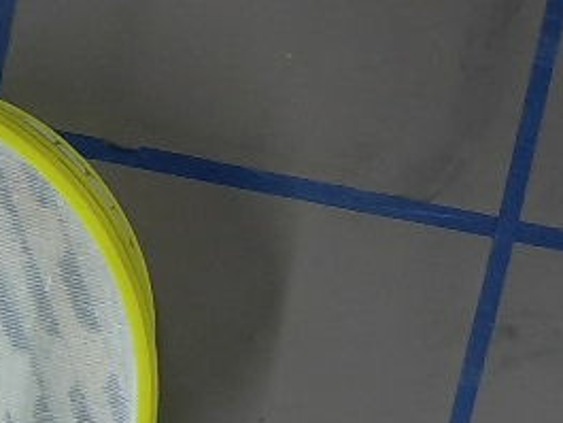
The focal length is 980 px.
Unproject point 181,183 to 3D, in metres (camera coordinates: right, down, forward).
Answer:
(-0.045, -0.012, 0.441)

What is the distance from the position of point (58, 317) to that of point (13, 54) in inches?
5.40

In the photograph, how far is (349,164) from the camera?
452mm

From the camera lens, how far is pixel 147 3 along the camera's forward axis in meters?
0.433

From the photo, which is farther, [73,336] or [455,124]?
[455,124]

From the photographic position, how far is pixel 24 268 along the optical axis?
34.7cm

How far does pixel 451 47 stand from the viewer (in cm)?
45.4

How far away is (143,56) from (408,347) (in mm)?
181

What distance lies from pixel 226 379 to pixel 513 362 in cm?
13.5

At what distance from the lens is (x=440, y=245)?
461mm

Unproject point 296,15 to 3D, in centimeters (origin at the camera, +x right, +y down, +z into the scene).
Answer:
(0.6, -8.7, 44.3)

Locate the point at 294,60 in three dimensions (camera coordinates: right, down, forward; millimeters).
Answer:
(5, -67, 444)

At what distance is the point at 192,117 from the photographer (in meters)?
0.440

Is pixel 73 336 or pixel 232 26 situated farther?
pixel 232 26

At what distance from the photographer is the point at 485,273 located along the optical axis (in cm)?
46.5

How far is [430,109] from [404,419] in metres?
0.144

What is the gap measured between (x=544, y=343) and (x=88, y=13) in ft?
0.850

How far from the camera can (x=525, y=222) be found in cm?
46.6

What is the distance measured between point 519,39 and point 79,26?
0.197 meters

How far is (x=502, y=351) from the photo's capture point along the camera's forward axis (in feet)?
1.539
